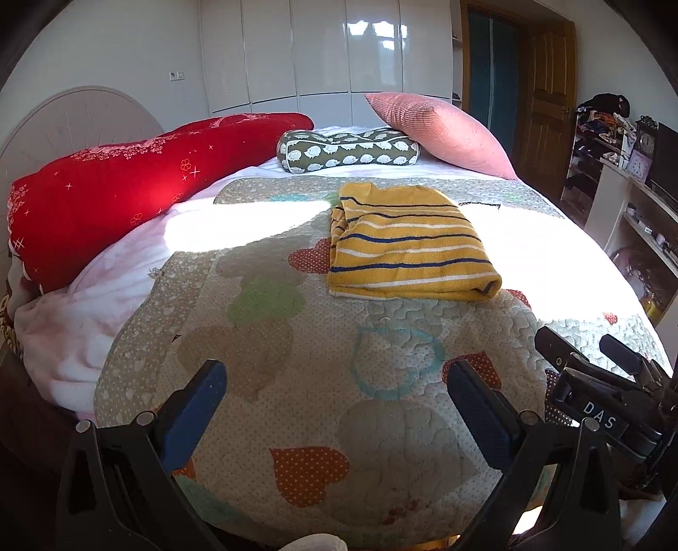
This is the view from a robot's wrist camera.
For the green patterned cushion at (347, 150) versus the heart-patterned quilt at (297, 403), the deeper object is the green patterned cushion.
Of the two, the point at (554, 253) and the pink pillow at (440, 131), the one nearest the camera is the point at (554, 253).
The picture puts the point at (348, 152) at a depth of 657 millimetres.
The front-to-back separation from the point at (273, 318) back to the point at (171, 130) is 1094 millimetres.
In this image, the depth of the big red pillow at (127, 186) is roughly 433 millimetres.
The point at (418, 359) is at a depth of 237 millimetres.
